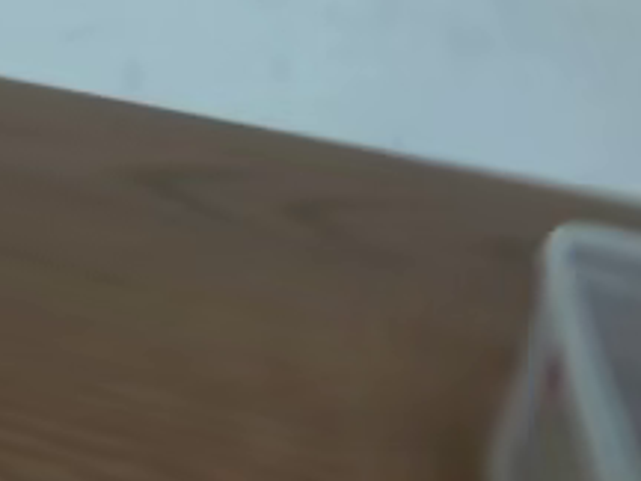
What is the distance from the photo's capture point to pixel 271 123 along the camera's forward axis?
0.616 m

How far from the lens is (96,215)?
485 mm

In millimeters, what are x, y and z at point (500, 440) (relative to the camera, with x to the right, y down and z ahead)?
(65, 75, 376)

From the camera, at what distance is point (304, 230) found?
0.524m

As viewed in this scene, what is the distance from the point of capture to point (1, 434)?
0.336 meters

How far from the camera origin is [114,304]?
422 mm

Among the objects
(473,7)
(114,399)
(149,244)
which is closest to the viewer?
(114,399)

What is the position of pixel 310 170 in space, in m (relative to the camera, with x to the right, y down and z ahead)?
(-0.009, -0.042, 0.589)

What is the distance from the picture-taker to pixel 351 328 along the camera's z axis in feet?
1.488

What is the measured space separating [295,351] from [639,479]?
204mm

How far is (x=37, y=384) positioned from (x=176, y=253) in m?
0.125

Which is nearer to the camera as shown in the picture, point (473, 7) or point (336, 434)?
point (336, 434)

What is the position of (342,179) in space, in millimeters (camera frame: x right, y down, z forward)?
(10, -36, 587)

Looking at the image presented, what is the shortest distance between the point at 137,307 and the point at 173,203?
0.104 metres

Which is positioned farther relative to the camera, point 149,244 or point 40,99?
point 40,99

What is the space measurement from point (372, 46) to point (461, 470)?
290 millimetres

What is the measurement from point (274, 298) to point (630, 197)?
0.290 m

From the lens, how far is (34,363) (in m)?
0.374

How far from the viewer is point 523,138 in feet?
2.046

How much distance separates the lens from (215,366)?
403 mm

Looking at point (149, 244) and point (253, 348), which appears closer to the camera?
point (253, 348)

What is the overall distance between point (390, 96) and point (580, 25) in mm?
113

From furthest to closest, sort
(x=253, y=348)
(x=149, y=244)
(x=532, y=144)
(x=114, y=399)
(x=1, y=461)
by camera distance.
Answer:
1. (x=532, y=144)
2. (x=149, y=244)
3. (x=253, y=348)
4. (x=114, y=399)
5. (x=1, y=461)
